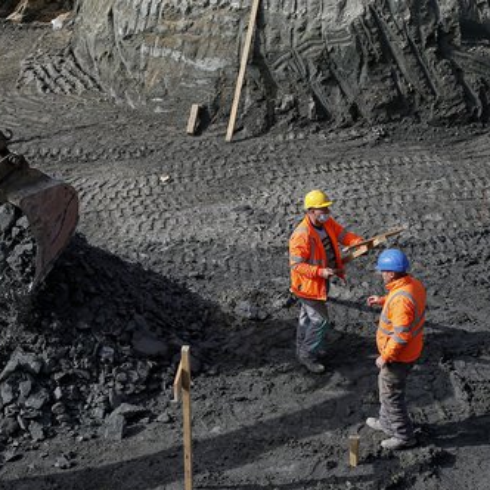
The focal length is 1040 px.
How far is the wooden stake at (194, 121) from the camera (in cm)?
1271.9
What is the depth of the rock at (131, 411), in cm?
787.1
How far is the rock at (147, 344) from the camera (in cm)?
838.3
